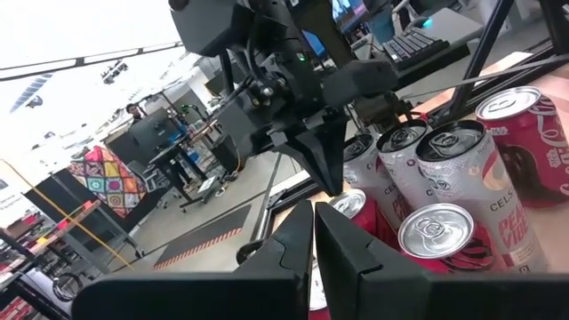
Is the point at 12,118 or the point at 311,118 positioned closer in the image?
the point at 311,118

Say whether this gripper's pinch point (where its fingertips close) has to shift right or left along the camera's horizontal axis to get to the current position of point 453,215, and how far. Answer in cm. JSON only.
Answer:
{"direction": "right", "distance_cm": 11.5}

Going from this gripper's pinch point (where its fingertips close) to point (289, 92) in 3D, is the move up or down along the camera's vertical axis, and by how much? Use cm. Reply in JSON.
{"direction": "up", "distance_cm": 8.1}

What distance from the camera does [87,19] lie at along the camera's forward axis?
346.1 cm

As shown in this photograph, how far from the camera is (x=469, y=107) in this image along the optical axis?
61.1 cm

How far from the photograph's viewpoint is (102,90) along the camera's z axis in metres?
4.738

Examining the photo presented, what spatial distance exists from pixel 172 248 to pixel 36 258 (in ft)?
4.231

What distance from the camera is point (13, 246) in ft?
8.229

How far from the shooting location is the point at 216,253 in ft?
9.039

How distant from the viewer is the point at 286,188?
830 millimetres

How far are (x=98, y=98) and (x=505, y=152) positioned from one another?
5.652 m

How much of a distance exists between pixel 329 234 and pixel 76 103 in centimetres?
578.4

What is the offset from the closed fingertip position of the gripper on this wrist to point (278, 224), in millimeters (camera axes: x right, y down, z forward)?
(-31, 134, 607)

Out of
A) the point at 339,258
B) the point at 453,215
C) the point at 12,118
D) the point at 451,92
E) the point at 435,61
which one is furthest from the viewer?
the point at 12,118

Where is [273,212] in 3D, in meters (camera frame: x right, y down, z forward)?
(-0.037, 0.134, 0.773)

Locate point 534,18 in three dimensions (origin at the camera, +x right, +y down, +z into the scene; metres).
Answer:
(2.341, -1.367, 2.697)

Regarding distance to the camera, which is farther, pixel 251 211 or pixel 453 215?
pixel 251 211

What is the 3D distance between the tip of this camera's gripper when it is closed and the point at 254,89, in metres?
0.146

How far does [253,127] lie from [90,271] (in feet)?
15.662

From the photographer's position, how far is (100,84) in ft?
15.532

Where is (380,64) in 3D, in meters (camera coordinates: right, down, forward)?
(0.076, -0.079, 0.231)

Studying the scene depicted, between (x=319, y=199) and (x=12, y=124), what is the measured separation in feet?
17.495

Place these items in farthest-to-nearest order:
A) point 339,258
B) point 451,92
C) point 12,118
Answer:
point 12,118 → point 451,92 → point 339,258

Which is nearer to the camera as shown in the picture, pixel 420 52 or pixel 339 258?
pixel 339 258

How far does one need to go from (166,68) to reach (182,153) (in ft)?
5.480

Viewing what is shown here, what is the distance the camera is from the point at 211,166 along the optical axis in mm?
5036

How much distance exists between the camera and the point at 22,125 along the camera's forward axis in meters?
4.203
